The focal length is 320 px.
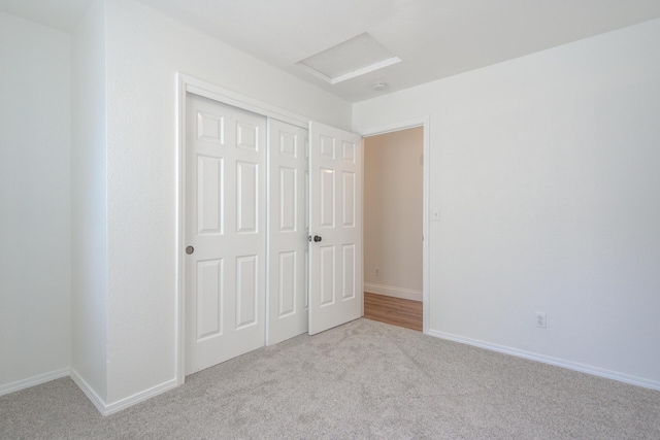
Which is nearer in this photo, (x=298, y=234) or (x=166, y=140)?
(x=166, y=140)

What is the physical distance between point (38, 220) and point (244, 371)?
5.73ft

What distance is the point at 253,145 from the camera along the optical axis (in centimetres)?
263

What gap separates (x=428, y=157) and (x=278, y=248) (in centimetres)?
166

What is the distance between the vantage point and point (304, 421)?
5.73ft

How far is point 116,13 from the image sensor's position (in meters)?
1.86

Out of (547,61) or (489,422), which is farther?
(547,61)

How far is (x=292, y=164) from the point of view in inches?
116

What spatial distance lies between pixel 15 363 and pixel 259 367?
5.11ft

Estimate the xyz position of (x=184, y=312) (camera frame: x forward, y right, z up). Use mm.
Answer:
(2160, -983, -625)

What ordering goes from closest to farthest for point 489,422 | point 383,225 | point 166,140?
point 489,422 → point 166,140 → point 383,225

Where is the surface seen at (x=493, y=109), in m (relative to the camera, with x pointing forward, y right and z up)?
(2.72, 1.39, 0.94)

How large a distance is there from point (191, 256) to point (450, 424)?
1.90 m

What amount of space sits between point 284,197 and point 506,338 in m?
2.22

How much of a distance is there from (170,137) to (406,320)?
113 inches

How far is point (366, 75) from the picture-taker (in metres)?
2.93

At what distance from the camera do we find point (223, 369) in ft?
7.63

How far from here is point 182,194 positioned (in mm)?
2115

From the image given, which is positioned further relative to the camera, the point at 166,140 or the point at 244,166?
the point at 244,166

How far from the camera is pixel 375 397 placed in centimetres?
199

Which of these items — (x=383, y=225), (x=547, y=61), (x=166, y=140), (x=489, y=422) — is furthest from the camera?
(x=383, y=225)

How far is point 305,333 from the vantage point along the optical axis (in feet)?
10.0

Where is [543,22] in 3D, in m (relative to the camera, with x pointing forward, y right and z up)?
(2.11, 1.41, 1.30)
